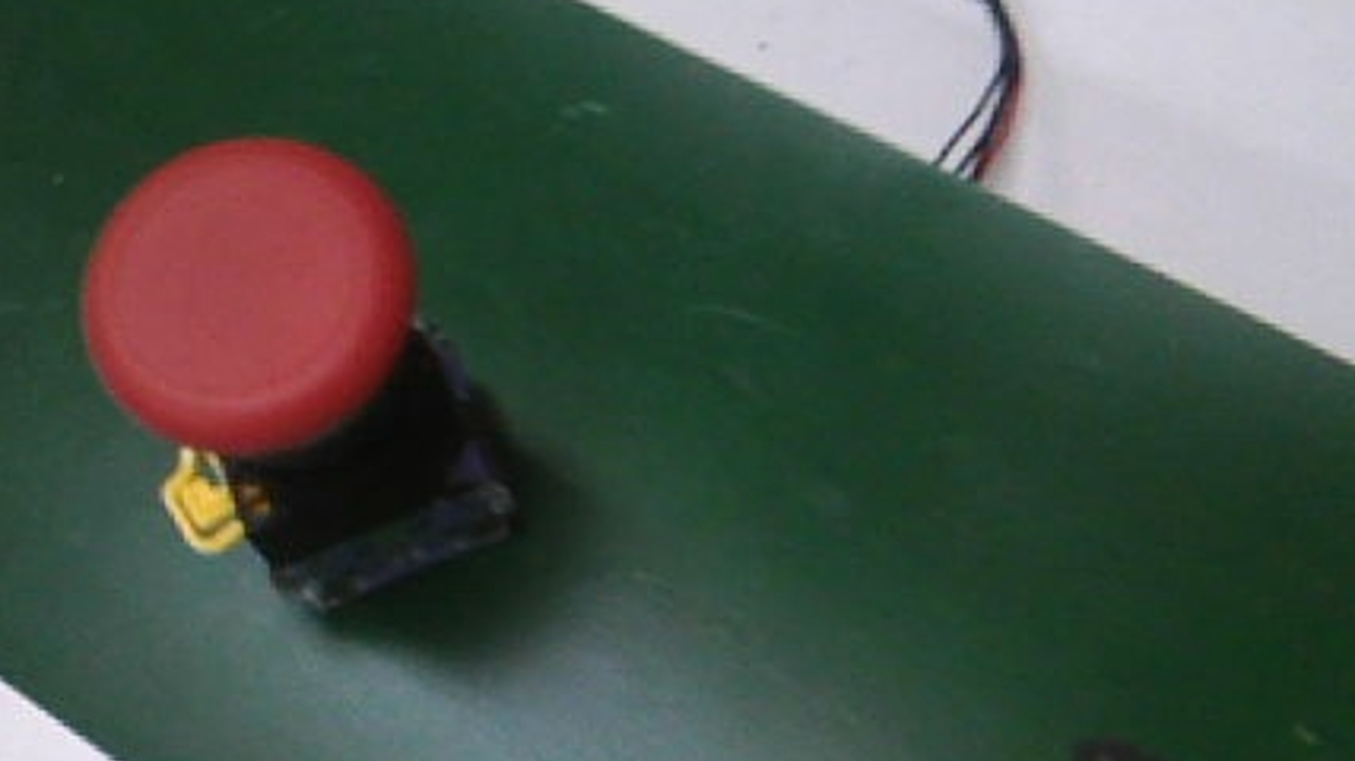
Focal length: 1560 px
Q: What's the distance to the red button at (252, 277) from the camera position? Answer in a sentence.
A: The camera sees the red button at (252, 277) at a depth of 6.9 inches.
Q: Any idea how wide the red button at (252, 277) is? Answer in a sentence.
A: Edge to edge, the red button at (252, 277) spans 1.5 inches.
